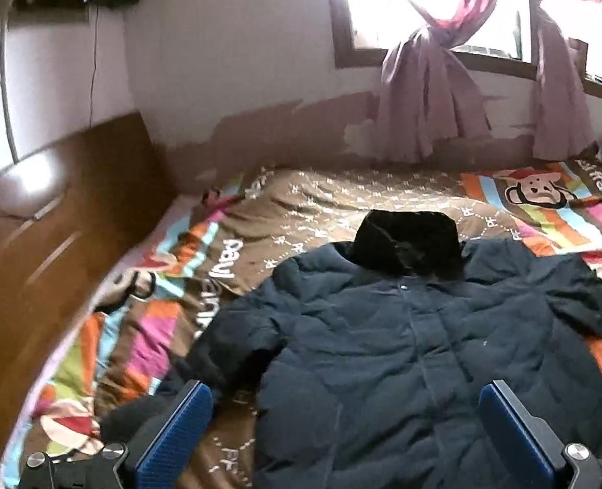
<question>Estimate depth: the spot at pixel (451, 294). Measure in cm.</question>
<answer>Around 53.3 cm.</answer>
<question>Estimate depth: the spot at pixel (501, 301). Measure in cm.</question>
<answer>Around 47.2 cm.</answer>
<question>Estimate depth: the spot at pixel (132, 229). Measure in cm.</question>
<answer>Around 109.7 cm.</answer>
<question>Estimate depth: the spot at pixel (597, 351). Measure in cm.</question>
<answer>Around 33.3 cm.</answer>
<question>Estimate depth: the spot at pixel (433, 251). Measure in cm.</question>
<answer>Around 61.4 cm.</answer>
